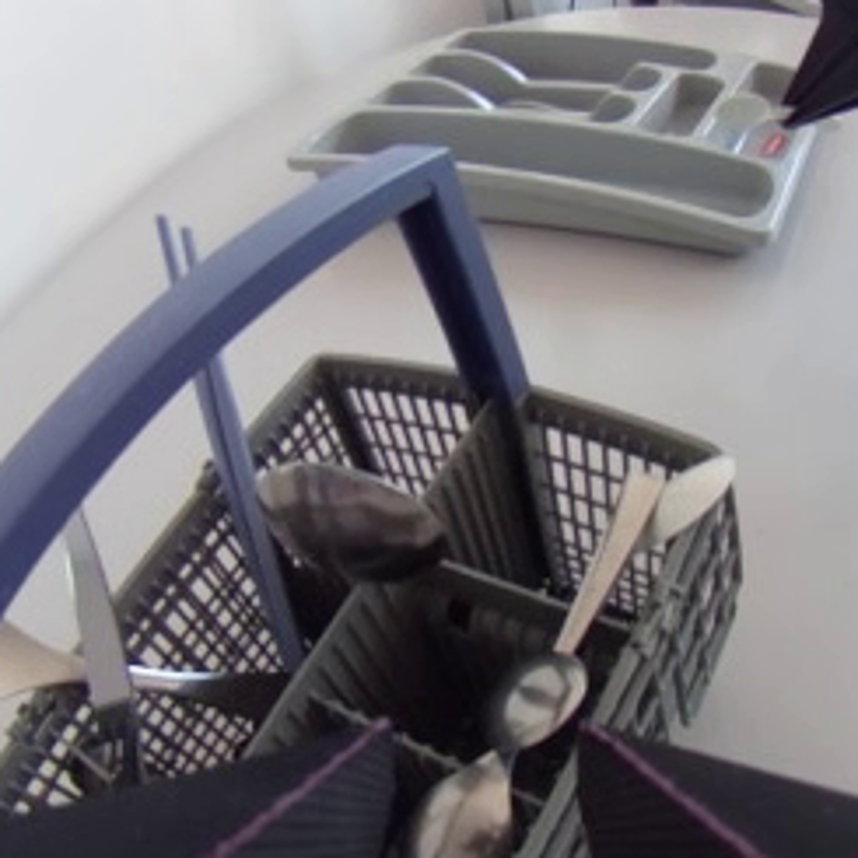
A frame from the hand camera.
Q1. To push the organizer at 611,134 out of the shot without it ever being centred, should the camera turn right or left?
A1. Left.

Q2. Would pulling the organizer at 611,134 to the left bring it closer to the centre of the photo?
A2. Yes.

